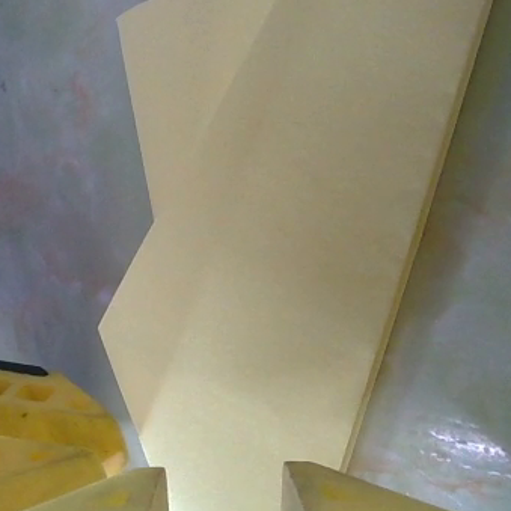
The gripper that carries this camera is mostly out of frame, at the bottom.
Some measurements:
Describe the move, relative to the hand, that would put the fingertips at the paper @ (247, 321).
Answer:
Right by 0.5 centimetres, up by 0.9 centimetres, forward by 3.8 centimetres
